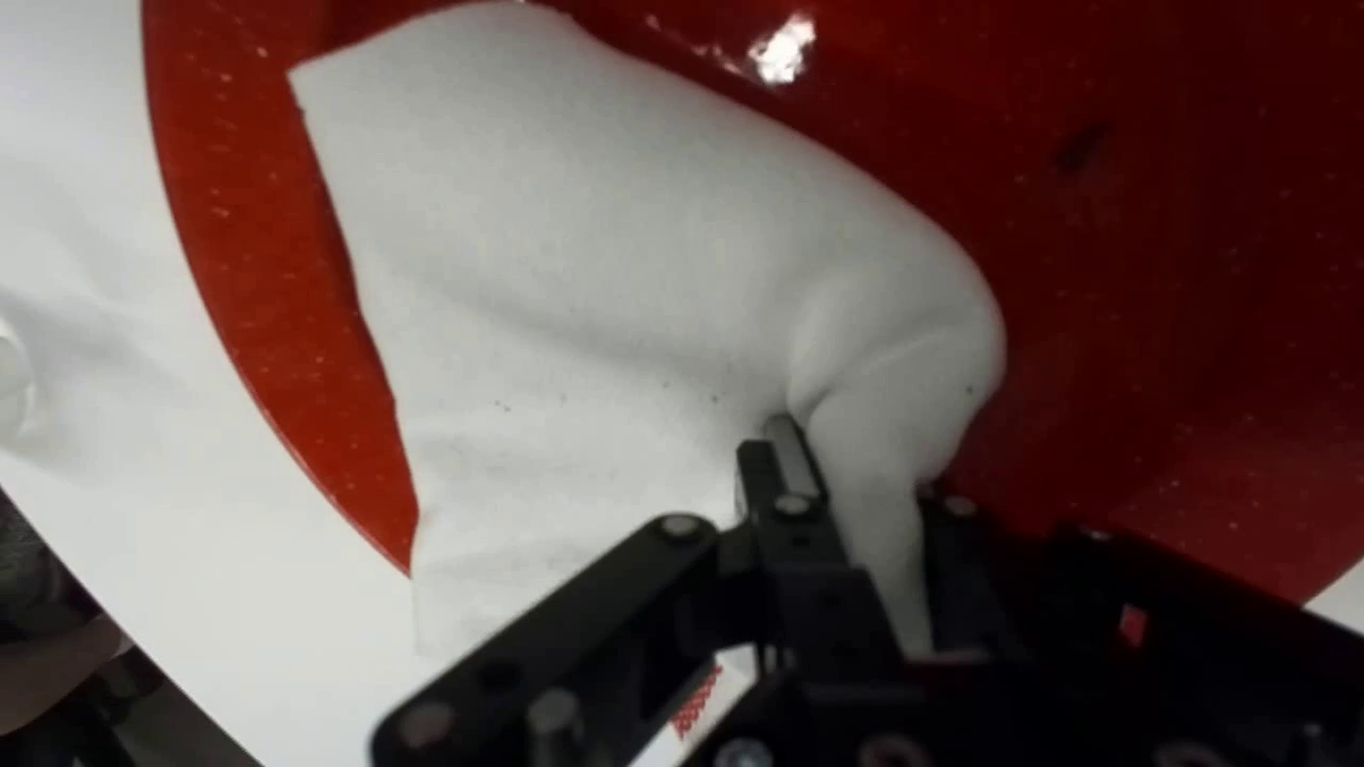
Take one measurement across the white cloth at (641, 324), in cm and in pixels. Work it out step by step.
Physical span ≈ 14.0 cm
Endpoints: (370, 329), (998, 319)
Span in the image = √((998 - 370)² + (329 - 319)²) = 628 px
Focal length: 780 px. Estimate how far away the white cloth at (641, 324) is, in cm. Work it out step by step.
Depth = focal length × physical span / span in the image = 780 × 14.0 / 628 = 17.4 cm
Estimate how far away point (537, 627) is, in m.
0.097
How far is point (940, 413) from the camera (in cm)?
14.2
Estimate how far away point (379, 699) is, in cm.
33.3
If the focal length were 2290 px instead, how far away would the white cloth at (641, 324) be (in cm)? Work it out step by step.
Depth = focal length × physical span / span in the image = 2290 × 14.0 / 628 = 51.1 cm
